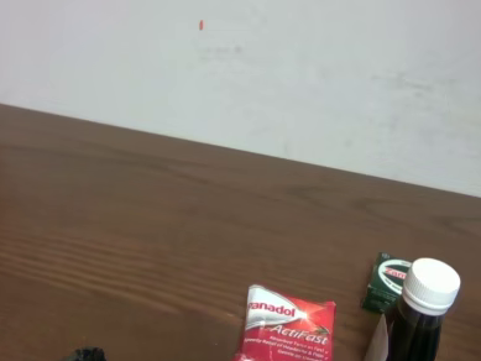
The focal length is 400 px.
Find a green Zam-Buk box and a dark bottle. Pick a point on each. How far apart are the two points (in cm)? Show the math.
Green Zam-Buk box: pixel (390, 270), depth ≈ 37.3 cm
Dark bottle: pixel (403, 345), depth ≈ 24.0 cm
Offset across the image ≈ 3.9 cm
Depth offset = 37.3 - 24.0 = 13.3 cm
Total distance = sqrt(offset across the image^2 + depth offset^2) = sqrt(3.9^2 + 13.3^2) = 13.9 cm
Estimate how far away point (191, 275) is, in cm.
36.8
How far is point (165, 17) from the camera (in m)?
0.54
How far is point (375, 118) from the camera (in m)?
0.57
